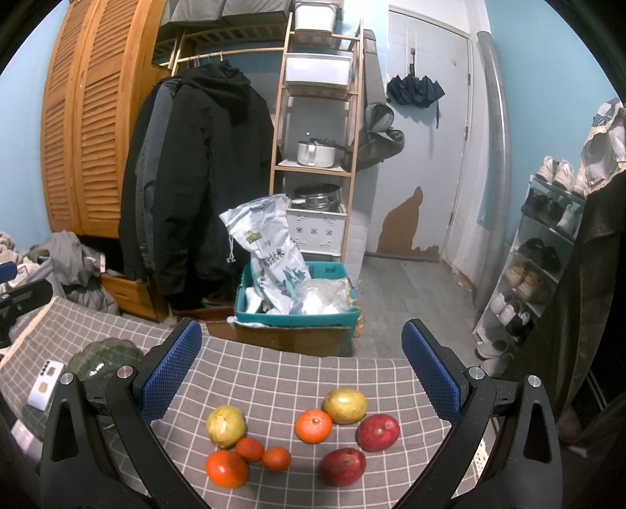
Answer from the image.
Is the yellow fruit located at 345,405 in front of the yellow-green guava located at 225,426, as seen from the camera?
No
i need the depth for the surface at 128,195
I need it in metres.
0.630 metres
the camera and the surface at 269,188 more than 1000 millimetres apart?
No
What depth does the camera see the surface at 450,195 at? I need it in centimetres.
155.3 centimetres
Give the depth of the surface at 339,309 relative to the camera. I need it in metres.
0.673 metres
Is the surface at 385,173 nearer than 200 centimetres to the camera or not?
Yes
